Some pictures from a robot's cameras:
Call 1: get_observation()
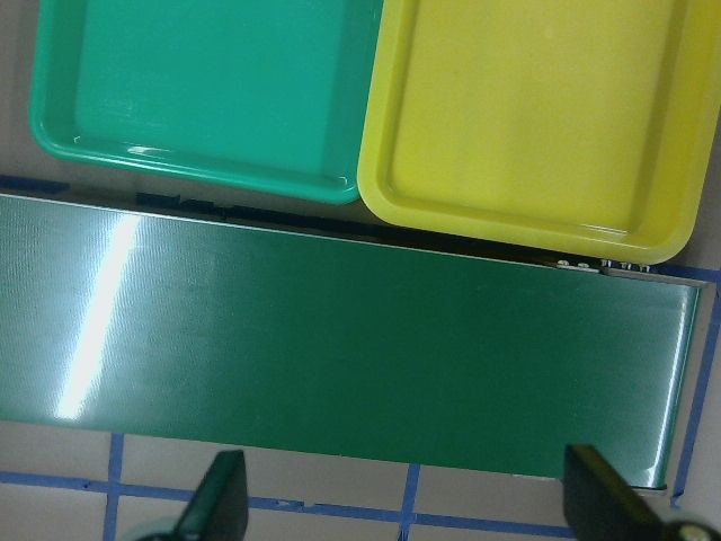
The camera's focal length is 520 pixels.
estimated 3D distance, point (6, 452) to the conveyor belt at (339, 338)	0.299 metres
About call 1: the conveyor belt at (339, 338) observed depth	0.357 metres
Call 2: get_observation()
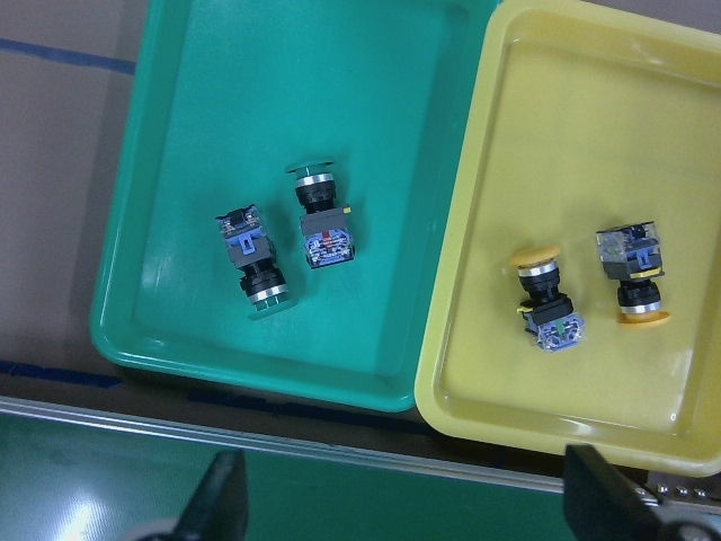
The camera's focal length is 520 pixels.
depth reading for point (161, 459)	0.334 metres
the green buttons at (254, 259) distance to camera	0.362 metres
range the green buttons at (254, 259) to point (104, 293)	0.110 metres
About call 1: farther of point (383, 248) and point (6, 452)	point (6, 452)
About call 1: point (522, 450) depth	0.372 metres
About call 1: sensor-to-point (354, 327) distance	0.357 metres
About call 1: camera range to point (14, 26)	0.385 metres
